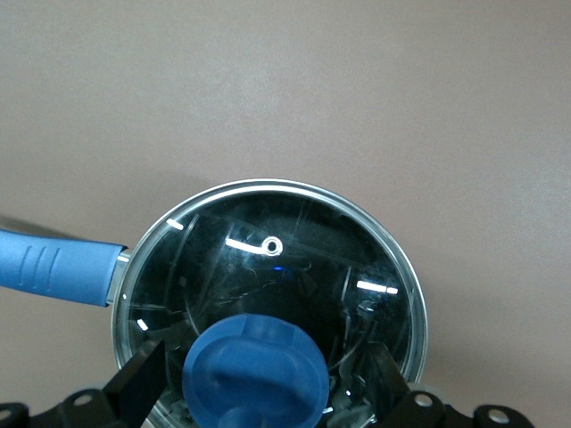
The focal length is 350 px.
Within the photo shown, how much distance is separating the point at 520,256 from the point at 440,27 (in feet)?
0.60

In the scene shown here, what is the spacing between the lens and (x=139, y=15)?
256 mm

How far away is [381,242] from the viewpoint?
17.3 centimetres

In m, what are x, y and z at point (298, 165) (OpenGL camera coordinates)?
(0.008, 0.040, -0.262)

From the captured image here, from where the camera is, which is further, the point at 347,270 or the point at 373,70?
the point at 373,70

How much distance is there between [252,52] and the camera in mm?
255

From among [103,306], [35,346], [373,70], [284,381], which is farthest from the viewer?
[35,346]

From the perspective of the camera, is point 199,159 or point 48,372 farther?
point 48,372

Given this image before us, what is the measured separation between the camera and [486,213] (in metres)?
0.26

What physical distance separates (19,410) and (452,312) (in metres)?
0.27

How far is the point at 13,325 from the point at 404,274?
313 millimetres

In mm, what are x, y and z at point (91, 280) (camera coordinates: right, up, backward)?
(-111, -35, -194)

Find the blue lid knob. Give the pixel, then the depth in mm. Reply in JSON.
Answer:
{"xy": [256, 358], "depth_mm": 136}

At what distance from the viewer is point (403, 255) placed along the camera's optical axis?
17.3cm

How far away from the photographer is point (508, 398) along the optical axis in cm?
27.4

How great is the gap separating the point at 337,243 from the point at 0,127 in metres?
0.28

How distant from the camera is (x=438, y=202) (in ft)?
0.86

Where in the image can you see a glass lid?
(268, 259)

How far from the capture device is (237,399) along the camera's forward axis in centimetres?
13.7
